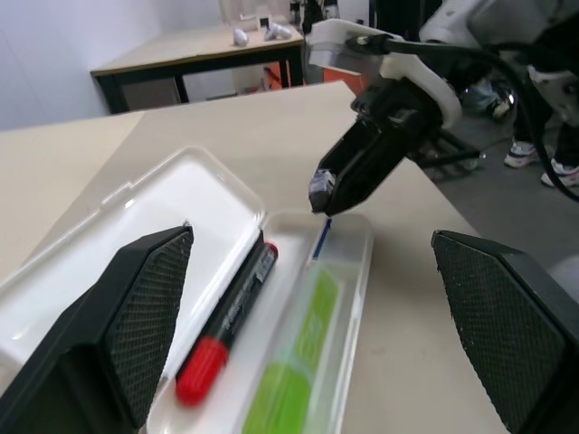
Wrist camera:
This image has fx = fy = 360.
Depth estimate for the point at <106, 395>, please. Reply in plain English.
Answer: Looking through the camera, the point at <106, 395> is about 2.4 in away.
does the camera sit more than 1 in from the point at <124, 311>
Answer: Yep.
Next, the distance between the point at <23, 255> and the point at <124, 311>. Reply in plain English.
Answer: The actual distance between the point at <23, 255> and the point at <124, 311> is close to 14.3 in.
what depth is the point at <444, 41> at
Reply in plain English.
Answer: The point at <444, 41> sits 9.0 in from the camera.
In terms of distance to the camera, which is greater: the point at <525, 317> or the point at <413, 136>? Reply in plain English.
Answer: Of the point at <525, 317> and the point at <413, 136>, the one farther from the camera is the point at <413, 136>.
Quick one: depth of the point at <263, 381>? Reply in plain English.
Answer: The point at <263, 381> has a depth from the camera of 7.5 in.
